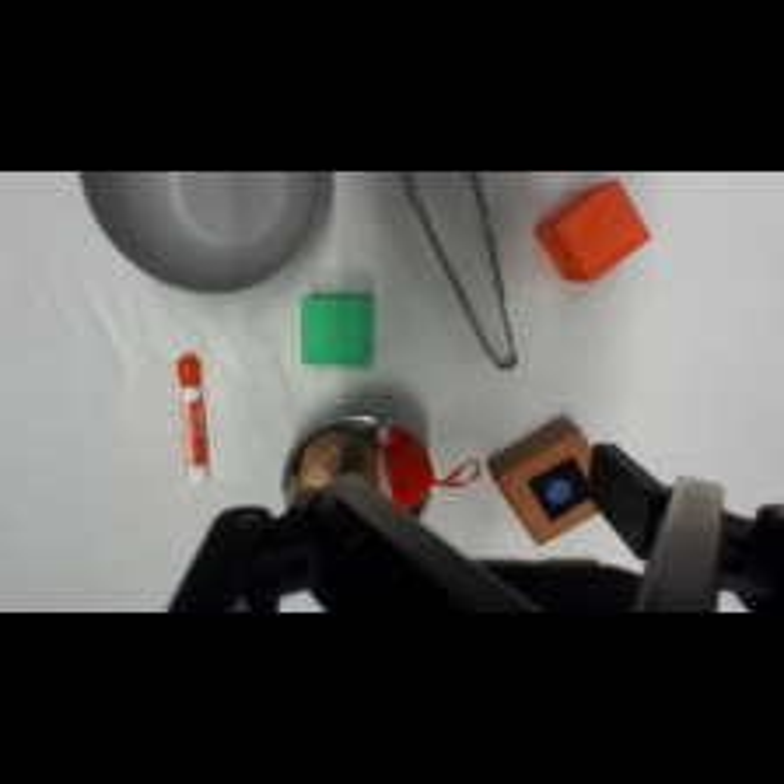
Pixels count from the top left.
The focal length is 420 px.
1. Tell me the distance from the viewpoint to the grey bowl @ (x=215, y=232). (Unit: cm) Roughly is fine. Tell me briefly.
The grey bowl @ (x=215, y=232) has a depth from the camera of 37 cm.
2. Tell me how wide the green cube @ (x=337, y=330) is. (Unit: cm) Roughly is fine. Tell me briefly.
From the image, the width of the green cube @ (x=337, y=330) is estimated at 6 cm.
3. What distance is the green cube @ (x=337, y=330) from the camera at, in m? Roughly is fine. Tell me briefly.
The green cube @ (x=337, y=330) is at a depth of 0.35 m.
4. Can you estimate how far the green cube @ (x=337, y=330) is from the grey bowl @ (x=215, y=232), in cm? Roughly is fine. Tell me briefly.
The 3D distance between the grey bowl @ (x=215, y=232) and the green cube @ (x=337, y=330) comes to 14 cm.
